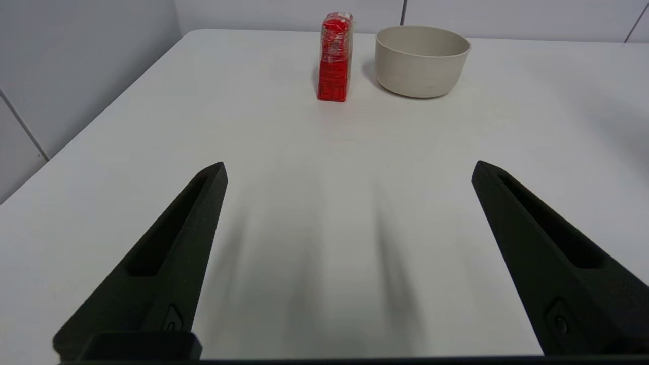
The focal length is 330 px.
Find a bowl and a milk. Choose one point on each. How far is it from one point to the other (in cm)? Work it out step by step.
Bowl: at (422, 60), depth ≈ 35.3 cm
Milk: at (334, 57), depth ≈ 35.2 cm
Difference in the image plane ≈ 9.5 cm
Depth difference = 35.3 - 35.2 = 0.1 cm
Distance = √(difference in the image plane² + depth difference²) = √(9.5² + 0.1²) = 9.5 cm
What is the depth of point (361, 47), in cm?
53.3
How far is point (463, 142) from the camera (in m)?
0.329
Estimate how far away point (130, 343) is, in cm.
5.8
